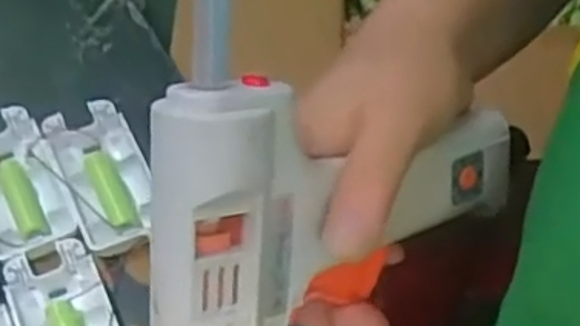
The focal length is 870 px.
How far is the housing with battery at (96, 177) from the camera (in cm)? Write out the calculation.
Endpoints: (87, 104), (141, 241)
Real size ~ 7.9 cm
Size in pixels = sqrt((141 - 87)**2 + (241 - 104)**2) = 147 px
Depth = focal length * real size / size in pixels = 870 * 7.9 / 147 = 46.8 cm
